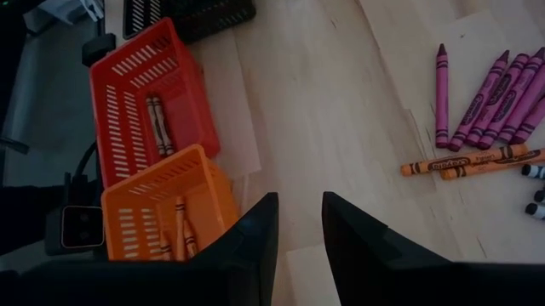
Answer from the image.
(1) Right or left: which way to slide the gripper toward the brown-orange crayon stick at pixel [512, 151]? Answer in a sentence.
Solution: In the photo, the brown-orange crayon stick at pixel [512, 151] is found to the right of the gripper.
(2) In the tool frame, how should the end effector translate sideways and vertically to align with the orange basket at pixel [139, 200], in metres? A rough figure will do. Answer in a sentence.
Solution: The alignment correction needed for the orange basket at pixel [139, 200] in the end effector's frame is 0.14 metres left and 0.08 metres down.
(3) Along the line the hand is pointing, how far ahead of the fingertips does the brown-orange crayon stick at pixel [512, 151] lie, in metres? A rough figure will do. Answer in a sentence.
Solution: The brown-orange crayon stick at pixel [512, 151] lies ahead of the gripper tips, along the gripper axis, by 0.09 metres.
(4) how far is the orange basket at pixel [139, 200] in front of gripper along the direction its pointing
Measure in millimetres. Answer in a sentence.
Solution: The forward offset of the orange basket at pixel [139, 200] from the gripper's fingertips along the gripper's pointing direction is 145 millimetres.
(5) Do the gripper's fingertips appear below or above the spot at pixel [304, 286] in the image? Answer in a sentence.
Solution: In the image, the gripper's fingertips are above the spot at pixel [304, 286].
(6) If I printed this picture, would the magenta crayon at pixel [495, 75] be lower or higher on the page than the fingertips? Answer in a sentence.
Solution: The magenta crayon at pixel [495, 75] is higher in the picture.
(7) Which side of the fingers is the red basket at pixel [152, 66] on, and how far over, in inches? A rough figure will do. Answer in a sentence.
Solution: The off-center distance of the red basket at pixel [152, 66] from the gripper centerline is 6 inches left.
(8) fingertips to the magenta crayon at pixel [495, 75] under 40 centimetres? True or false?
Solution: true
